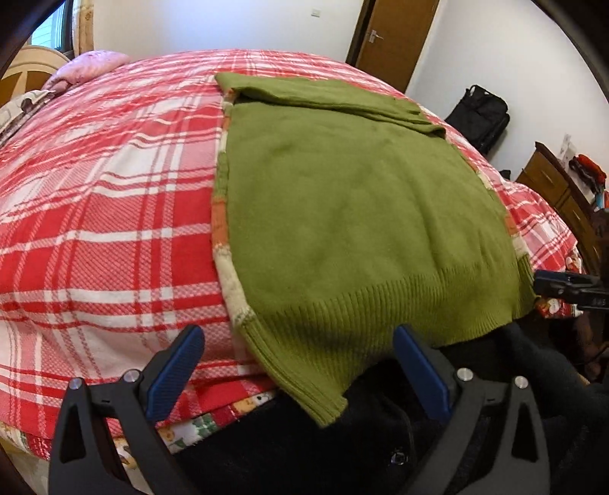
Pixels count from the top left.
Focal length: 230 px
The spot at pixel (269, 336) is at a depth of 0.12 meters.
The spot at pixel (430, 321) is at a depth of 0.16 meters.
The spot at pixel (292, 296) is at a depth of 0.13 meters.
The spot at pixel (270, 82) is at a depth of 0.30 meters.
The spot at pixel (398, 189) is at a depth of 0.20 meters.
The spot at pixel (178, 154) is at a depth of 0.17 meters.
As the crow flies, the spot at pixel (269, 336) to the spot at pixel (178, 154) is 0.17 meters.
